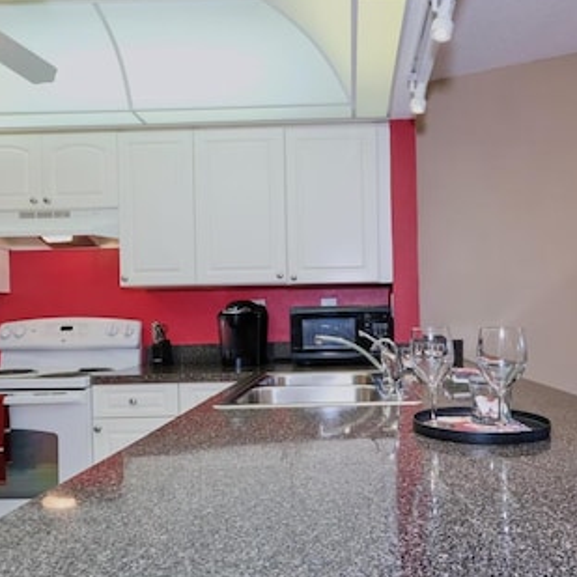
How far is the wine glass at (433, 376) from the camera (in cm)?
122.8
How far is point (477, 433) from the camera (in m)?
0.899
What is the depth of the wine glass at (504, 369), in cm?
97.3
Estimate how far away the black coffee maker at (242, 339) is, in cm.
282.7
